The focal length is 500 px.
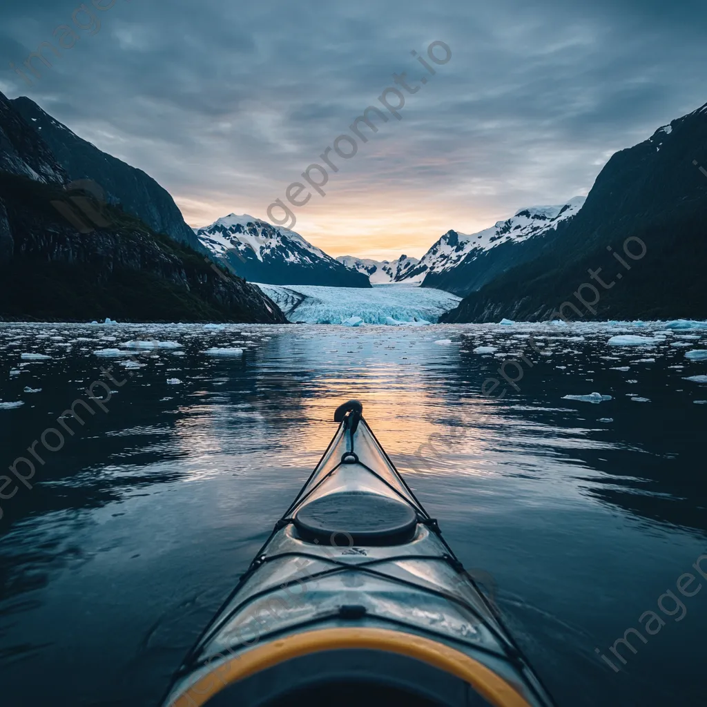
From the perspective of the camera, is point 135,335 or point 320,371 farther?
point 135,335

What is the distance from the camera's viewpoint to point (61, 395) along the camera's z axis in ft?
40.4

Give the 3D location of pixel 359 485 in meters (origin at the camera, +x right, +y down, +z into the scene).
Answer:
(0.05, 1.20, 4.60)

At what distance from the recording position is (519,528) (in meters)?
5.08

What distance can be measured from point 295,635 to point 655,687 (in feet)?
7.44

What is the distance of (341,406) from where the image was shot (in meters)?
6.55

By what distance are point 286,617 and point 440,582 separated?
921mm

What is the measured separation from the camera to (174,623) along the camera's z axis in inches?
138

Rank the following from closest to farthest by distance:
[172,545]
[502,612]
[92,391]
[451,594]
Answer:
[451,594]
[502,612]
[172,545]
[92,391]

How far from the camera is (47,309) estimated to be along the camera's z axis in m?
71.1

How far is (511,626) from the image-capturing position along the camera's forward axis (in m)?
3.45

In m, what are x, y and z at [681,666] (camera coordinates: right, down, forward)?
(2.02, 1.93, 3.10)

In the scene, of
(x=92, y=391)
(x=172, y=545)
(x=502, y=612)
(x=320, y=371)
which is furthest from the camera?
(x=320, y=371)

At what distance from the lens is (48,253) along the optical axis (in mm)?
79375

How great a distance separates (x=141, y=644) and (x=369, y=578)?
67.1 inches

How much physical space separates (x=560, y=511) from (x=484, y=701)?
4084 mm

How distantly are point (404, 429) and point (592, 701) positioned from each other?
669 cm

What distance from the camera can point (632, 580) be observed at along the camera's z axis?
13.4 feet

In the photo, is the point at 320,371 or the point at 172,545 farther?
the point at 320,371

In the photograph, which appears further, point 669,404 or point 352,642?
point 669,404

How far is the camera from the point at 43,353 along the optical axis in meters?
23.6

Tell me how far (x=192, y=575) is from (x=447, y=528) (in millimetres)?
2468

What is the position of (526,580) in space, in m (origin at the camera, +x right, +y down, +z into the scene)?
(1.39, 1.83, 4.04)
